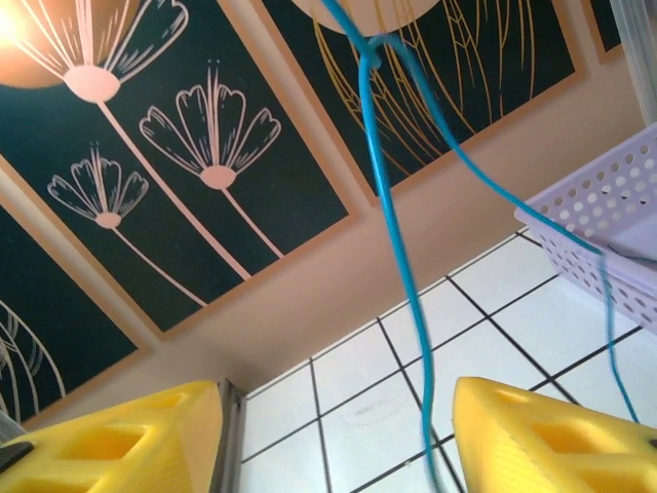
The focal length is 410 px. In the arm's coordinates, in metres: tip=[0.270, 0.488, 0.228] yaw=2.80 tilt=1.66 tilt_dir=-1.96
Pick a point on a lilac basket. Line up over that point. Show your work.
Lilac basket: pixel (606, 202)
Where the gripper would land: below the image
Offset right in the image ≈ 0.209 m
Offset up in the image ≈ 0.298 m
Image right, in the arm's axes = (cos(yaw), sin(yaw)) = (cos(2.80), sin(2.80)) = (-0.942, 0.335)
Image up, in the arm's axes = (-sin(yaw), cos(yaw)) = (-0.335, -0.942)
Move = offset right · image right + offset up · image up = 0.209 · (-0.942, 0.335) + 0.298 · (-0.335, -0.942) = (-0.297, -0.211) m
Target = tip + move = (0.270, 0.488) + (-0.297, -0.211) = (-0.027, 0.277) m
Distance to move = √((-0.297)² + (-0.211)²) = 0.364 m
Lined up before the move (within 0.02 m)? 0.364 ≥ 0.02, so no
